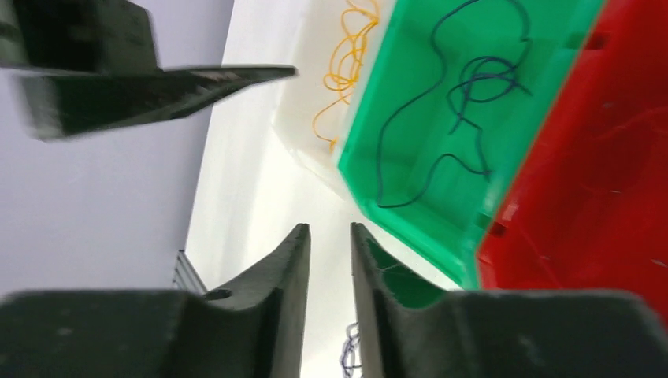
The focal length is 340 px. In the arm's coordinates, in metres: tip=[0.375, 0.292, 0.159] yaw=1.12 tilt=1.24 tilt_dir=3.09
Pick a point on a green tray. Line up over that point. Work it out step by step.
Green tray: pixel (439, 224)
Spot straight below the gripper: (482, 235)
Gap right in the image ≈ -0.025 m
Gap up in the image ≈ 0.009 m
Image right, in the arm's axes = (cos(yaw), sin(yaw)) = (cos(1.12), sin(1.12)) = (0.436, 0.900)
Image up, in the arm's axes = (-sin(yaw), cos(yaw)) = (-0.900, 0.436)
Move = gap right × image right + gap up × image up = -0.025 × (0.436, 0.900) + 0.009 × (-0.900, 0.436) = (-0.019, -0.019) m
New position = tip + move = (0.375, 0.292) + (-0.019, -0.019) = (0.356, 0.273) m
Length of the move = √((-0.019)² + (-0.019)²) = 0.027 m
Lined up already (within 0.02 m)? 0.027 ≥ 0.02, so no
